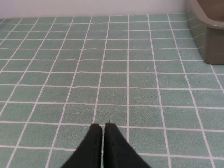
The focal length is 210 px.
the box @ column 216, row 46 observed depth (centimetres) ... 36.7
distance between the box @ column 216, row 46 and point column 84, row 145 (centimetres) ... 34.6
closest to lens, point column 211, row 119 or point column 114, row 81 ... point column 211, row 119
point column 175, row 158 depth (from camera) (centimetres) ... 26.0
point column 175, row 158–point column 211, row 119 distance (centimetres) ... 8.6
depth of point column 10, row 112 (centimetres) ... 31.9
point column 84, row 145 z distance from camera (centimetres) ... 8.9
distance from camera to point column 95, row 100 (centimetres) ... 33.6
